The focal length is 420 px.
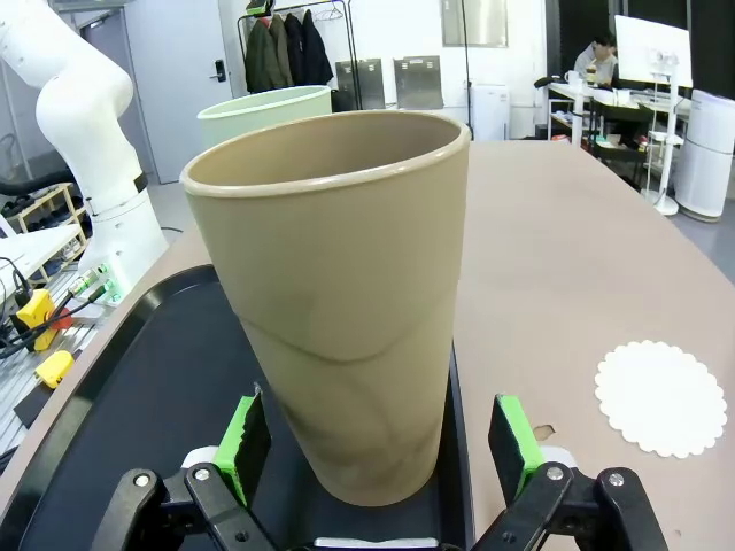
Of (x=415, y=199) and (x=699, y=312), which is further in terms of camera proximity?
(x=699, y=312)

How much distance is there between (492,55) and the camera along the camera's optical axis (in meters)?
3.32

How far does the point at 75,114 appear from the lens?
0.41 m

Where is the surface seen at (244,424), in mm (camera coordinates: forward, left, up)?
(123, 39, -42)

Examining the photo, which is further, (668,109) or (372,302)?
(668,109)

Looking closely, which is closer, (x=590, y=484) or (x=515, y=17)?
(x=590, y=484)

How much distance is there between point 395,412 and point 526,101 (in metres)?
4.17

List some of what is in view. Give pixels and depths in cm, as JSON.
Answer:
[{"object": "coaster", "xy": [660, 398], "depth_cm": 20.4}]

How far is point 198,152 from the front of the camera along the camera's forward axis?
3661 mm

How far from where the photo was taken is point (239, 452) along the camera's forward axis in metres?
0.11

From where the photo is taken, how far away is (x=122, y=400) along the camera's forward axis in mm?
253

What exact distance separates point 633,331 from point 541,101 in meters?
3.98

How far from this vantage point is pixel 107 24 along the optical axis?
3212 mm

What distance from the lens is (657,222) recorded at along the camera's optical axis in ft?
1.27

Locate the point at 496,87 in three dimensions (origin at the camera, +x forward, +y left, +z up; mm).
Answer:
(3389, -1171, 1868)

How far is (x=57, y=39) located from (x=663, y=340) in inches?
31.55

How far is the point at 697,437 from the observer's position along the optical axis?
0.574 ft

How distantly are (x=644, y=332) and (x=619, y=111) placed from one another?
7.988ft
